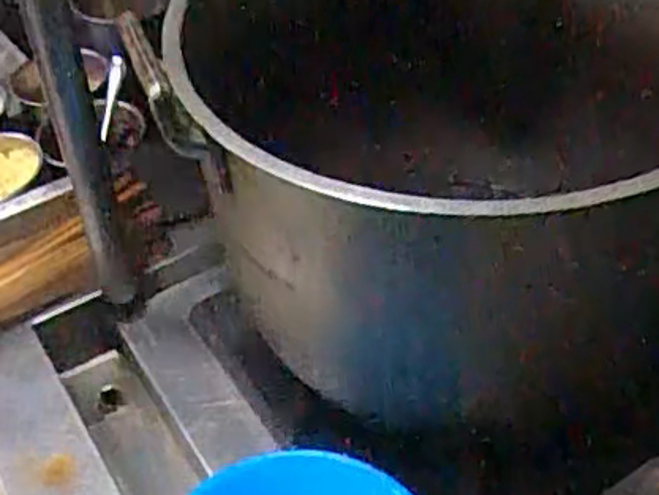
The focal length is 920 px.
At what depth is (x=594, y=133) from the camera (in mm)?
908

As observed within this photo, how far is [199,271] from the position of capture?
90.2 centimetres

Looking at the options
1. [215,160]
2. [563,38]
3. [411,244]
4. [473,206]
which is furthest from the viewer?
[563,38]

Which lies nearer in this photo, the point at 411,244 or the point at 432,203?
the point at 432,203

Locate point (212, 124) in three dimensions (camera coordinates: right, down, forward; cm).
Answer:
(-7.4, -7.8, 57.7)

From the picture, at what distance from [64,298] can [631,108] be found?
570mm

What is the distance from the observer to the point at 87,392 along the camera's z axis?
907mm

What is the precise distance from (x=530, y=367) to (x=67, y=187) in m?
0.446

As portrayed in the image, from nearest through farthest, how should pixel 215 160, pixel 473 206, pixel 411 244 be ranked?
pixel 473 206 → pixel 215 160 → pixel 411 244

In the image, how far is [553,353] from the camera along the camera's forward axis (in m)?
0.767

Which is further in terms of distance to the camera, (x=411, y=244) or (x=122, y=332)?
(x=122, y=332)

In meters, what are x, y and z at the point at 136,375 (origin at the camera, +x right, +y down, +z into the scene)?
(-0.190, 0.126, 0.897)

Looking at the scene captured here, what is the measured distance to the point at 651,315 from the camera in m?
0.735

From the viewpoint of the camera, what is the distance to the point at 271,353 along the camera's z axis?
85.6 centimetres

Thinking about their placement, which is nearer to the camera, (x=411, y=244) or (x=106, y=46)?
(x=411, y=244)

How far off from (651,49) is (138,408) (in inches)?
22.85

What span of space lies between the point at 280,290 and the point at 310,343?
0.189 feet

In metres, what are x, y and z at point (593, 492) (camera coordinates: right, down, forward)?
(0.229, 0.213, 0.811)

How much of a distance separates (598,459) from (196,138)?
0.460 m

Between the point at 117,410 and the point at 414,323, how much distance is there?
320mm

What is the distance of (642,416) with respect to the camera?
0.781m

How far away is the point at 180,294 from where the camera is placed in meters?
0.896

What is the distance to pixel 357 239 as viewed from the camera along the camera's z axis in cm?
80.4
